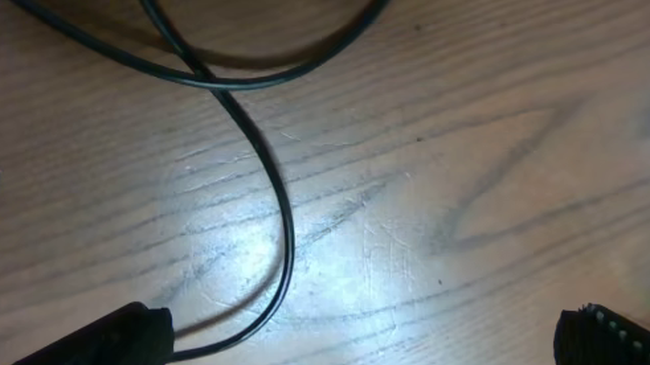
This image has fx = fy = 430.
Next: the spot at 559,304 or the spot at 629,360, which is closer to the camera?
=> the spot at 629,360
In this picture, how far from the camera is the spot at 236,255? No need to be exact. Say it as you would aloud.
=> two hundred six millimetres
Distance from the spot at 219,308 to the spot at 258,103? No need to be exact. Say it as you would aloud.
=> one hundred millimetres
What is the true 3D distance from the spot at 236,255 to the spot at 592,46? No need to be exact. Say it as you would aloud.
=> two hundred six millimetres
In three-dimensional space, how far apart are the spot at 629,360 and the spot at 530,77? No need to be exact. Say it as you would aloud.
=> one hundred sixty-five millimetres
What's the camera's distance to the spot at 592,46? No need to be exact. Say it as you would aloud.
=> two hundred six millimetres
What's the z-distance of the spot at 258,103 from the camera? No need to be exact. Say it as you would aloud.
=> one hundred eighty-seven millimetres
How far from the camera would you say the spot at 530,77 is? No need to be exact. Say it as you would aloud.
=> two hundred five millimetres
